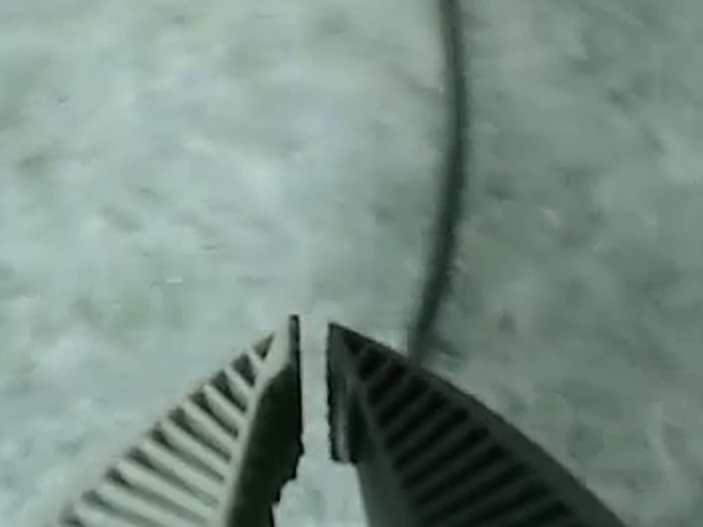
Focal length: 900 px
Find the depth of point (533, 301).
5.7 inches.
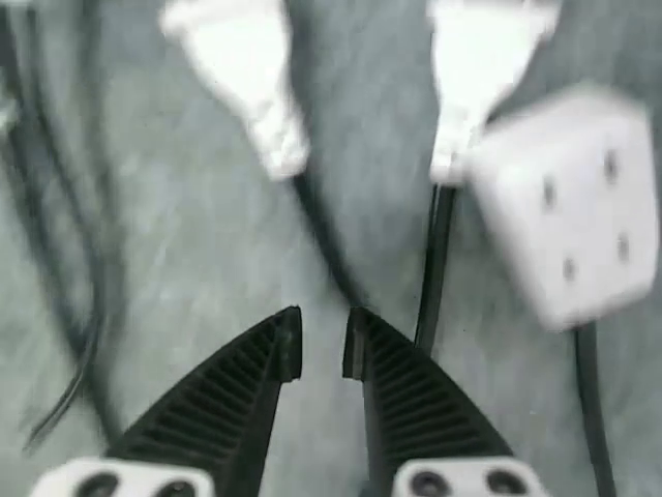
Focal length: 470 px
Find the depth of the socket seen at (572, 208).
4.0 inches.
